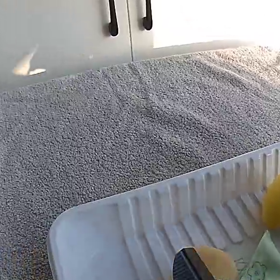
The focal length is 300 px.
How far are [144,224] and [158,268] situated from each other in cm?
3.5

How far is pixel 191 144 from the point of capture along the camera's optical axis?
292mm

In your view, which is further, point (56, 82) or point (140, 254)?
point (56, 82)

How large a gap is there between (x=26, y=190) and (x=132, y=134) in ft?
0.39

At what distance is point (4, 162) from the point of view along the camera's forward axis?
0.28 meters

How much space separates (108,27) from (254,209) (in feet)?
1.21

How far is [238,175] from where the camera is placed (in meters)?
0.23

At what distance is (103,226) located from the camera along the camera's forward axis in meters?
0.20

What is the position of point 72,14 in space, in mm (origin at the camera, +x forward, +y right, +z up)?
(434, -97, 200)

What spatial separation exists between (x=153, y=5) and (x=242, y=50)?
0.17m

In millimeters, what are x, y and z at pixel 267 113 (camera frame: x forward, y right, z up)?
(335, 154, 35)

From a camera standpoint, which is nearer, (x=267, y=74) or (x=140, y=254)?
(x=140, y=254)

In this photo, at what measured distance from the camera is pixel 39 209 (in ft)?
0.76

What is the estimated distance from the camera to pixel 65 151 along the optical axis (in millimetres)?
287

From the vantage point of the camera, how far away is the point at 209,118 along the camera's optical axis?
324 mm

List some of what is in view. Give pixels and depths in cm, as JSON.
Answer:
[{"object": "ribbed white foam tray", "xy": [85, 253], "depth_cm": 19.1}, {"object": "speckled grey terry towel", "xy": [37, 166], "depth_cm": 27.3}]

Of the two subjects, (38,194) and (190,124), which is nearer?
(38,194)

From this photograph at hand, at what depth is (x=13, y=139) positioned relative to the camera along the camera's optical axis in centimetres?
30.4
